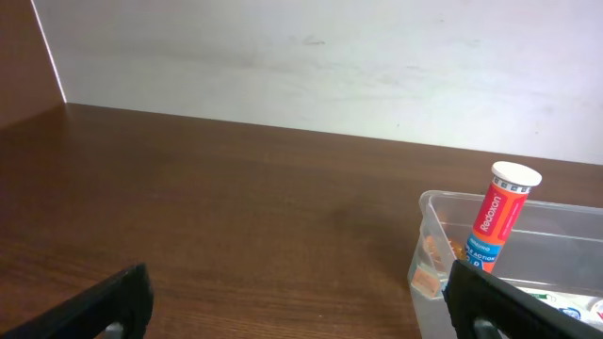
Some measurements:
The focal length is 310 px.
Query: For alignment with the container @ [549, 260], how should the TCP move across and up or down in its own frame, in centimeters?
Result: 25.5 centimeters right; 14.8 centimeters down
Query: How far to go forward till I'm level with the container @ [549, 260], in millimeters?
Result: 169 millimeters
